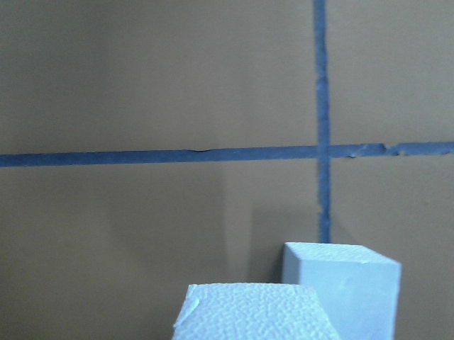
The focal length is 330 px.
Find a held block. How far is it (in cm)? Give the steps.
Pixel: (252, 312)
Edges: (180, 311), (325, 311)
Size in the image = 325 − 180 = 145 px
True size ≈ 6.6 cm
Depth = focal length × true size ÷ size in the image = 330 × 6.6 ÷ 145 = 15.0 cm
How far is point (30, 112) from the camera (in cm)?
25.6
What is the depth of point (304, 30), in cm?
25.5
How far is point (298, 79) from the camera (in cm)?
25.4
